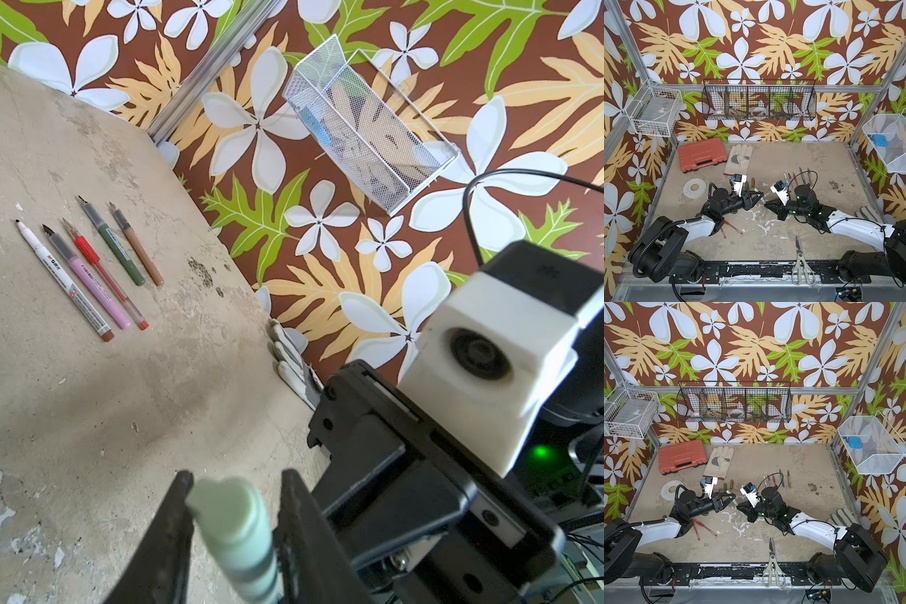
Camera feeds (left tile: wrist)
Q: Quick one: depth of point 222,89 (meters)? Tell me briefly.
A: Depth: 0.71m.
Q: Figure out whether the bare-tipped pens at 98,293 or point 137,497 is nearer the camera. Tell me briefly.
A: Point 137,497 is nearer.
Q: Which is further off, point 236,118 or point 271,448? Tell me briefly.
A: I'd go with point 236,118.
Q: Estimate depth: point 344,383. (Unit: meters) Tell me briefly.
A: It's about 0.18m away.
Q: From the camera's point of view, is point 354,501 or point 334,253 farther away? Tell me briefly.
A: My answer is point 334,253.
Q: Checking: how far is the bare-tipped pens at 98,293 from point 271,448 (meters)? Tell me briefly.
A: About 0.27m.
